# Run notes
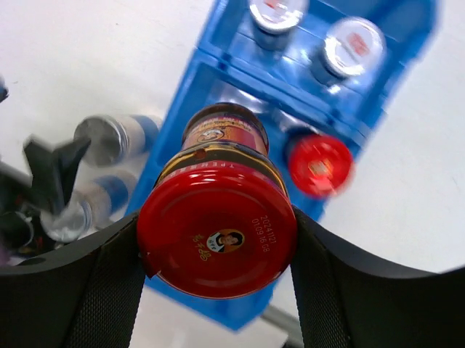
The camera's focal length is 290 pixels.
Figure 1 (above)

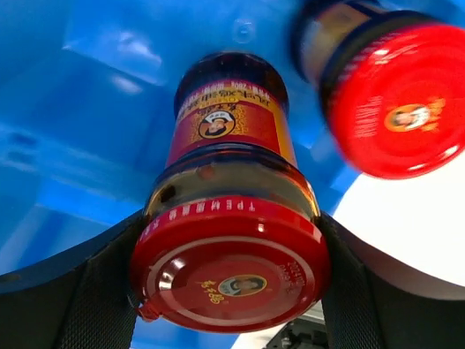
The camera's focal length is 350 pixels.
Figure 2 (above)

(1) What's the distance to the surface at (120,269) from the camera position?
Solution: 11.2cm
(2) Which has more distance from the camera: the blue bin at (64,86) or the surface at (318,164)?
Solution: the surface at (318,164)
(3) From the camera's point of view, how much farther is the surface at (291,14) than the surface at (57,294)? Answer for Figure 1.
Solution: 23.9cm
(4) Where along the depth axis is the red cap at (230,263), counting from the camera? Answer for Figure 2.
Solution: 10.2cm
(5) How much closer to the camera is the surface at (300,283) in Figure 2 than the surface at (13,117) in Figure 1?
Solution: 36.5cm
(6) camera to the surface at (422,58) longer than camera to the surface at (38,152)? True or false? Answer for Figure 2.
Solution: false
